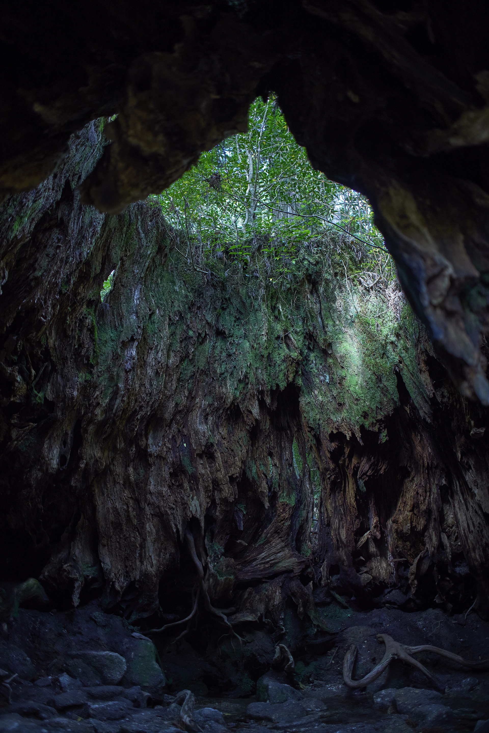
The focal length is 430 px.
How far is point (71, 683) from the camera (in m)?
4.234
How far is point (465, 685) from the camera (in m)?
4.523
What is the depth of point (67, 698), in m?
3.908
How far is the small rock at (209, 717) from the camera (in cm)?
427.3
